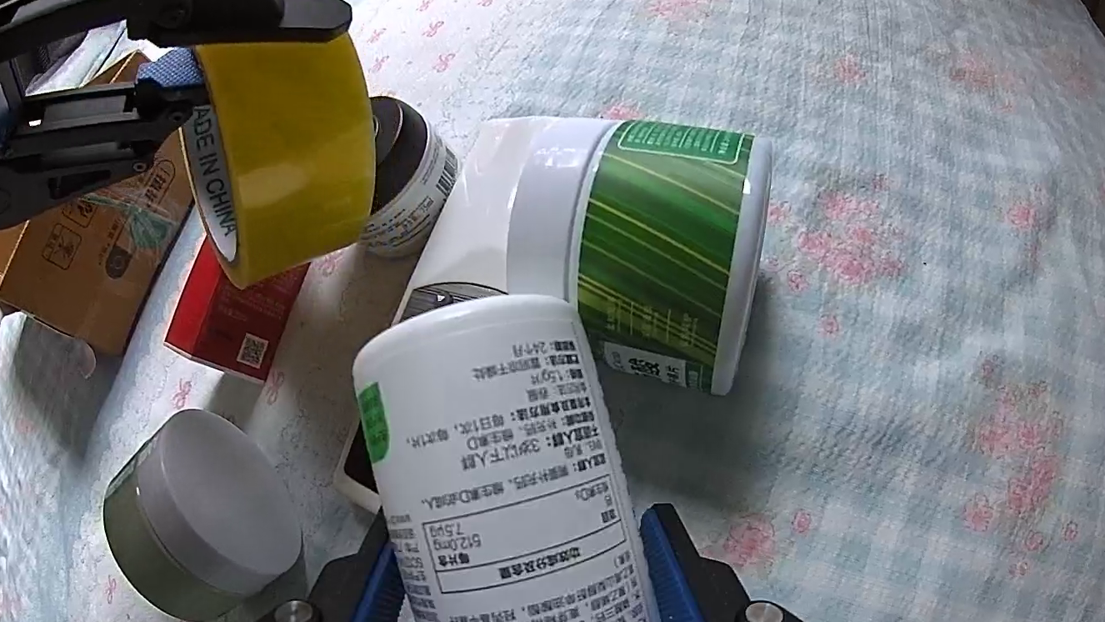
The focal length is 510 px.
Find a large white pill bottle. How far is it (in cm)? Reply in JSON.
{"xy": [480, 399], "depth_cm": 8.4}
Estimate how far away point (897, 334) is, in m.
0.13
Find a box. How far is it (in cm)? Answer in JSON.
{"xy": [230, 328], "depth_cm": 18.8}
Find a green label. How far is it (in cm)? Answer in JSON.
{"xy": [368, 399], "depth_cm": 9.3}
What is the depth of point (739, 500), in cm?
13.5
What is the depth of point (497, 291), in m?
0.16
